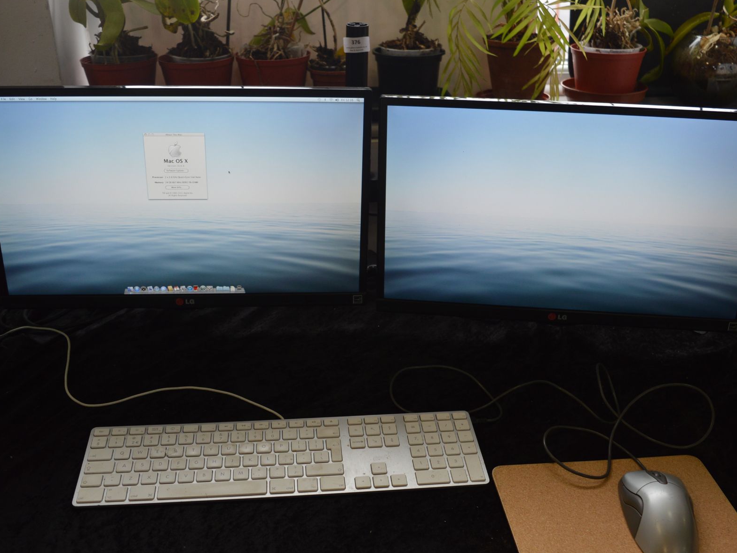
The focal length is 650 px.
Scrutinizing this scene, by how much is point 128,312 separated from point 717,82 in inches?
48.0

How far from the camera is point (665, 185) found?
33.9 inches

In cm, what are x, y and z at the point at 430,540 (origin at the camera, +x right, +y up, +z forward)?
(7, -30, 73)

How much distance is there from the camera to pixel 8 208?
0.91 meters

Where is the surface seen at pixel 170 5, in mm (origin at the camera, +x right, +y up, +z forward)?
(-346, 473, 1137)

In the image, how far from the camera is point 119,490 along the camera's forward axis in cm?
77

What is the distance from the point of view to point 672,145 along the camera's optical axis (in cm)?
84

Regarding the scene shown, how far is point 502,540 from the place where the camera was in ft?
2.41

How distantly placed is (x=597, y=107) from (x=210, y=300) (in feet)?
1.97

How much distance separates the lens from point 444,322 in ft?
3.76

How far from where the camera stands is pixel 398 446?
84cm

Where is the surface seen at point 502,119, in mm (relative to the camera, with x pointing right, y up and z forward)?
(177, 208, 859)

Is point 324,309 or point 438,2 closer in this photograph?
point 324,309

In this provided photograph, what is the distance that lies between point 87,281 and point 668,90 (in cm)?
128

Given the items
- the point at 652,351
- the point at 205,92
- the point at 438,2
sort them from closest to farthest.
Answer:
the point at 205,92 < the point at 652,351 < the point at 438,2

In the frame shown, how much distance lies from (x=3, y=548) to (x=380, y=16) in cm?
120

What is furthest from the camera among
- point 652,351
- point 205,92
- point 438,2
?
point 438,2

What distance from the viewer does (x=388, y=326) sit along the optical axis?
3.69 feet

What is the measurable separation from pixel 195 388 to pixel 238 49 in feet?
2.61

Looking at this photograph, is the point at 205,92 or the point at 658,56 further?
the point at 658,56

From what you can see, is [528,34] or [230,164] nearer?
[230,164]

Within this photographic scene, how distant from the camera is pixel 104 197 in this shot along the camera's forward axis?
2.97 feet

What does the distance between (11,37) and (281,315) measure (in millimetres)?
704
